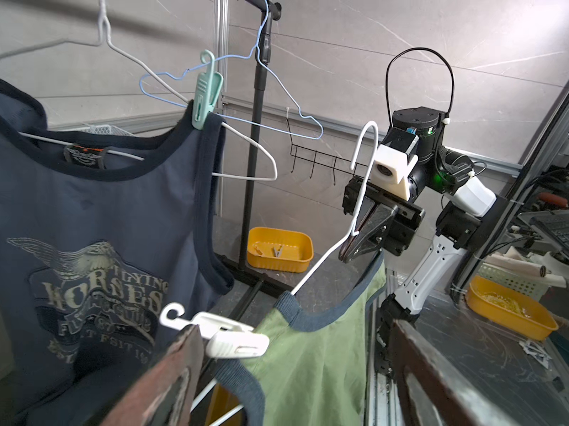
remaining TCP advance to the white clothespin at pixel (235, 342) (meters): 0.039
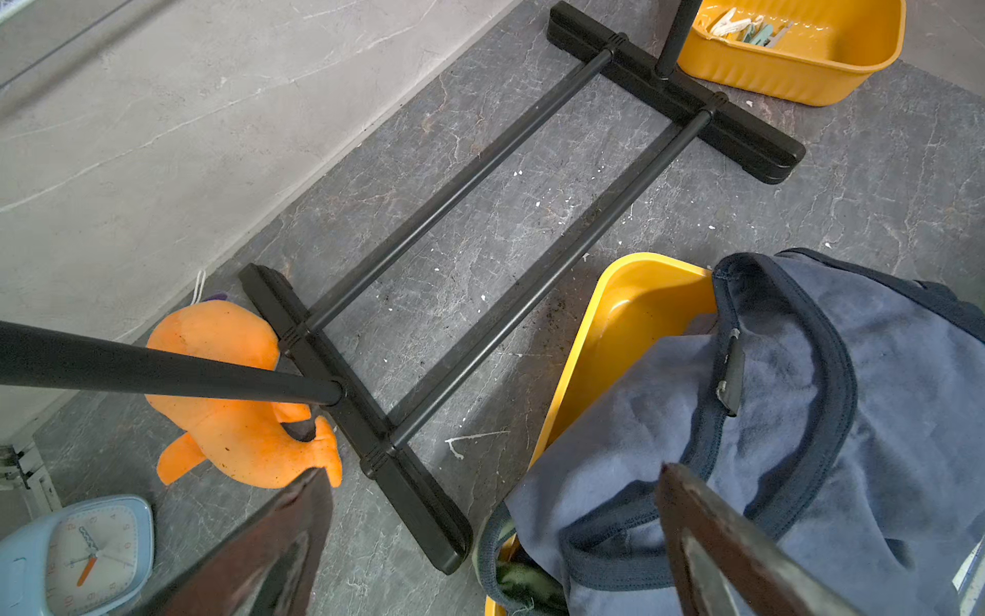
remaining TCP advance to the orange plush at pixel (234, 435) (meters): 0.176
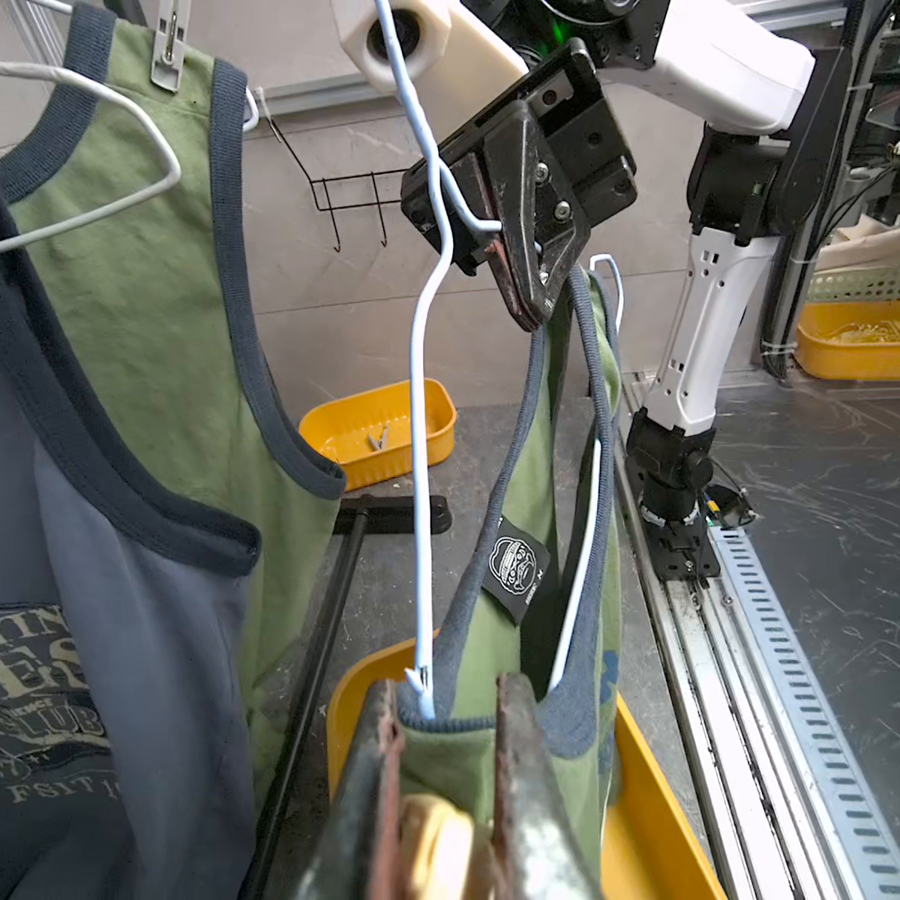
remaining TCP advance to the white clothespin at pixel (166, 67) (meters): 0.236
